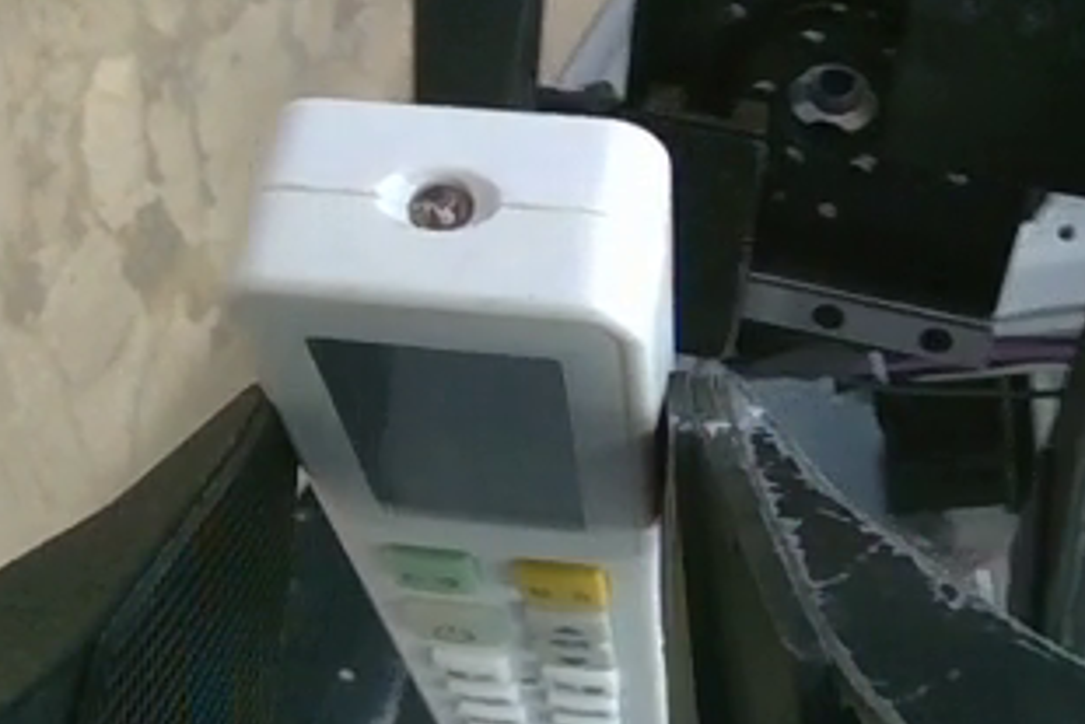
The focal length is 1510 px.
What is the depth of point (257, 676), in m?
0.11
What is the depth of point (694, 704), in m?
0.11
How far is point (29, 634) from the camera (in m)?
0.08
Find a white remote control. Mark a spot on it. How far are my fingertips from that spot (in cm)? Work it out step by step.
Where the fingertips would meet: at (498, 397), depth ≈ 14.8 cm
White remote control: at (460, 232), depth ≈ 11.6 cm
Ahead = object depth − fingertip depth = 11.6 − 14.8 = -3.2 cm
Right of the fingertips ≈ -0.1 cm
Down from the fingertips ≈ -1.8 cm
Distance = √(ahead² + right² + down²) = √((-3.2)² + (-0.1)² + (-1.8)²) = 3.7 cm
